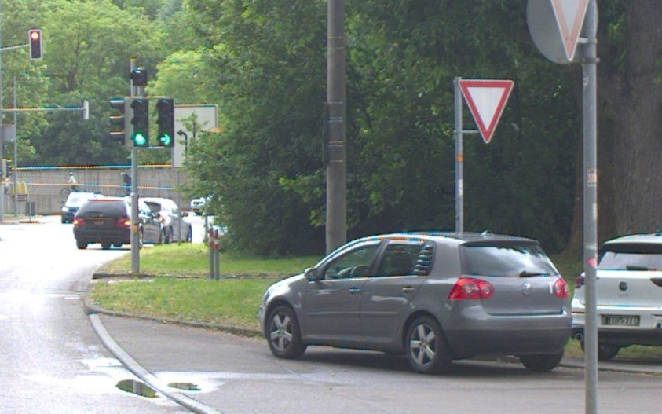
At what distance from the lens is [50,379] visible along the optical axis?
2751 centimetres

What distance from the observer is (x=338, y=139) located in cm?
5755

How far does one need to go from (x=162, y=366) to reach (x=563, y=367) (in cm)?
432

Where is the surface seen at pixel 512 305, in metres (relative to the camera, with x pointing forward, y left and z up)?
(28.02, -1.88, -1.01)

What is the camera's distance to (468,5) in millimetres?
37335

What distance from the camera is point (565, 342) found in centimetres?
2828

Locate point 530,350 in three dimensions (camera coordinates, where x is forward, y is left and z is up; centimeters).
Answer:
(2812, -207, -149)

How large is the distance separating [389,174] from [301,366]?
28.0 m

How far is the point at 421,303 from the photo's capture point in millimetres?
28392

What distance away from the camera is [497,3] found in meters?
37.0

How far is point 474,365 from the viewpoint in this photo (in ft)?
96.7

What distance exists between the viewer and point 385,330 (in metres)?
29.2

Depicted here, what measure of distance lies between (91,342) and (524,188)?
26.0m

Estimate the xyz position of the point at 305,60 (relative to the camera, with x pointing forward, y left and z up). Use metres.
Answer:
(59.36, 0.57, 3.19)

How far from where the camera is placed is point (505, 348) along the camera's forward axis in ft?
92.4

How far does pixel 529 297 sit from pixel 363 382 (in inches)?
83.3

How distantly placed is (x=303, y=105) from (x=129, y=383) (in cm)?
3244
